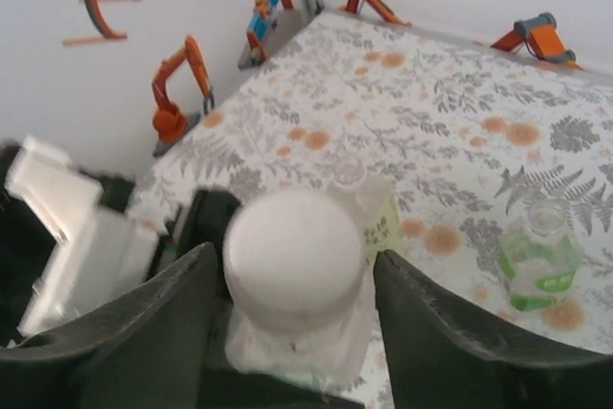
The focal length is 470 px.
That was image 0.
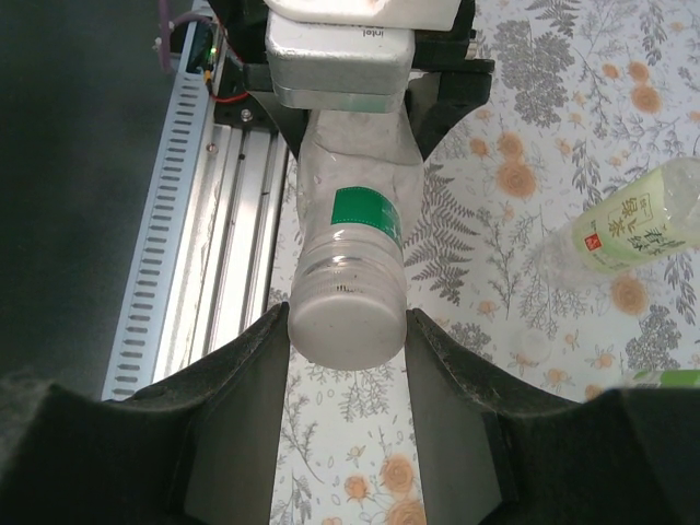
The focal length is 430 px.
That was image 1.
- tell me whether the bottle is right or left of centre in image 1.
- right
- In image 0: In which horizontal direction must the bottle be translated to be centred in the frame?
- left
